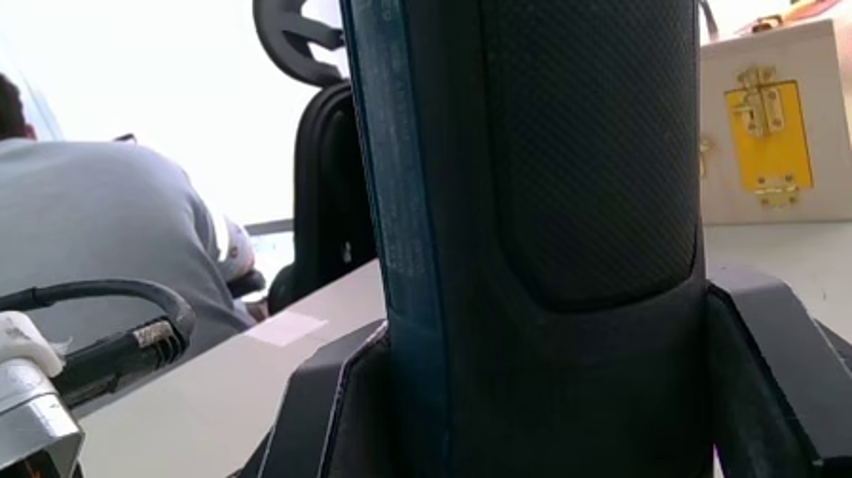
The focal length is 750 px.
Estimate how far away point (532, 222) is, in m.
0.07
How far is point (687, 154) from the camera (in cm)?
7.4
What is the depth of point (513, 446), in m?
0.08
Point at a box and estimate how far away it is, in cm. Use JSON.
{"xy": [803, 124], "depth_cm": 50.4}
